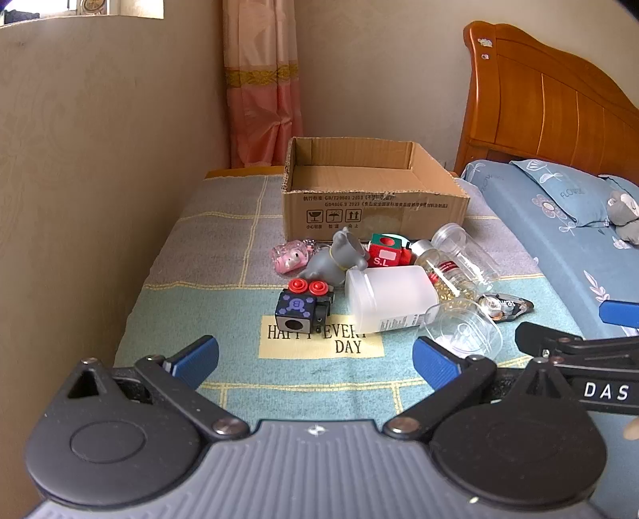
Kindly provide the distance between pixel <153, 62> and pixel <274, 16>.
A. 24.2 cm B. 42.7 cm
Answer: B
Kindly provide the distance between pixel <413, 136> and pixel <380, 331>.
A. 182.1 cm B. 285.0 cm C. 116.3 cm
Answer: C
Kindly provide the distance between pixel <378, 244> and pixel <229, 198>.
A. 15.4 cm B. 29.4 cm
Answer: B
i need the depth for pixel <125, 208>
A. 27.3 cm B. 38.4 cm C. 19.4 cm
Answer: B
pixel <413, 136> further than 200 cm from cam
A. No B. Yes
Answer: A
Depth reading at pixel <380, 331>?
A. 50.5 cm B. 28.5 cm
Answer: B
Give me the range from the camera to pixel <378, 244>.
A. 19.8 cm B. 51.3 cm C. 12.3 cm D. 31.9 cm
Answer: D
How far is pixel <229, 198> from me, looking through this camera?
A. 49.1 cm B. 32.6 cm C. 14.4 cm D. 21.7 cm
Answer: A
